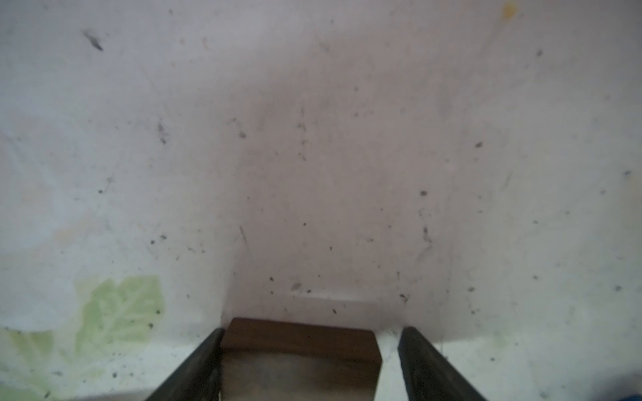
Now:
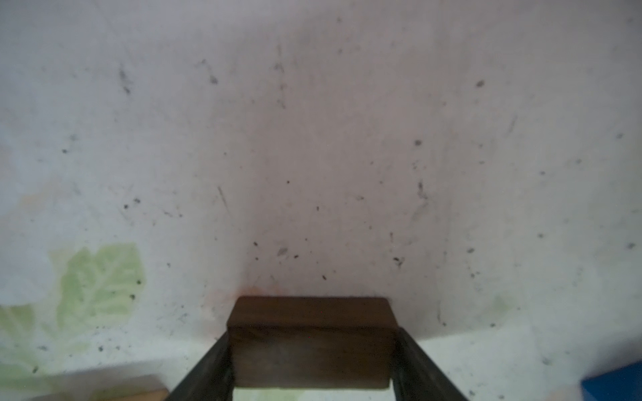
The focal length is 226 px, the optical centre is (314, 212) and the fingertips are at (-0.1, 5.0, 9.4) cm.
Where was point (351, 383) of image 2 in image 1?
out of view
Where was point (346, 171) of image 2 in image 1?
[358, 216]
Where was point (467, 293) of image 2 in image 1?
[468, 328]
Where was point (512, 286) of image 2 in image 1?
[510, 323]
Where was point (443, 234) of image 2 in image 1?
[446, 274]
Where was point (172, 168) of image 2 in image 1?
[198, 209]
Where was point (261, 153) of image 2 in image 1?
[281, 198]
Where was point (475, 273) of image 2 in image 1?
[475, 310]
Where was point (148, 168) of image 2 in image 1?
[177, 208]
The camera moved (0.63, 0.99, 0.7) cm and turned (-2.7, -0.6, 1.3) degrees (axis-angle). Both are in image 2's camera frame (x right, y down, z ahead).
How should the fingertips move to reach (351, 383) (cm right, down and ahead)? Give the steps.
In image 1: out of view, so can't triangulate
Depth ≈ 8.4 cm
Right of the camera ≈ 1.4 cm
Down from the camera ≈ 6.0 cm
From the fingertips = (right, down, depth) - fingertips = (1.4, 6.0, 8.4) - (-0.1, 5.0, 9.4) = (1.5, 1.0, -1.0) cm
Would closing now pinch that exact spot? yes
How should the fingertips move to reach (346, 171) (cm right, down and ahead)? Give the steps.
In image 1: (358, 216)
Lens distortion: small, but non-square pixels can throw off triangulation
Depth ≈ 7.6 cm
Right of the camera = (x - centre x) * depth / focal length = (346 - 314) * 7.6 / 226 = 1.1 cm
Down from the camera = (y - centre y) * depth / focal length = (171 - 212) * 7.6 / 226 = -1.4 cm
From the fingertips = (right, down, depth) - fingertips = (1.1, -1.4, 7.6) - (-0.1, 5.0, 9.4) = (1.2, -6.4, -1.8) cm
Would closing now pinch that exact spot? no
